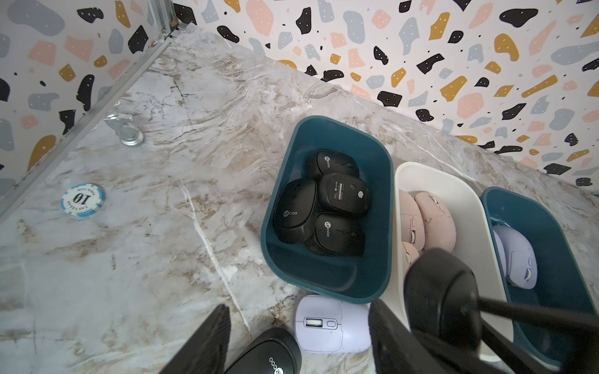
How far forward until the jaws are level with the lavender mouse at (331,323), in metres? Digits only.
0.091
For alignment with the lavender mouse at (331,323), what lateral step should the arm take, in metres?
right 0.041
What translation, sideways and vertical only, points the jaws at the black mouse at (269,356), in metres?
left 0.028, then down 0.153
in gripper-cam coordinates, is the lavender mouse at (331,323) an up move or a down move?
down
On which side, left or right, of the fingers is the poker chip?
left
What forward distance along the gripper's axis separates the fingertips from the black mouse at (269,356), in metres? Digits only.
0.063
The poker chip: how far in front of the fingers, along the direction the hand points, in metres? Digits only.
0.168
